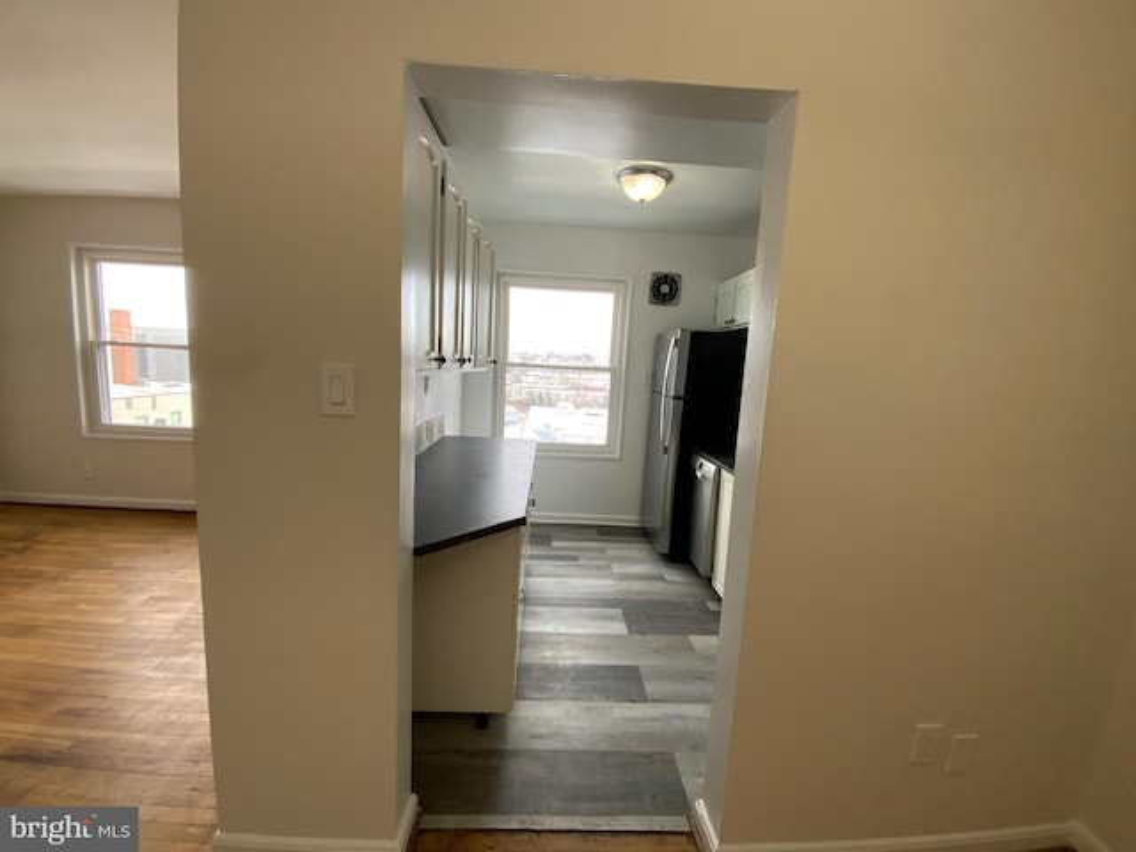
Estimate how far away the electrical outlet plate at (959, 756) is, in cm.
141.2
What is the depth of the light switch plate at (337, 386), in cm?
115.7
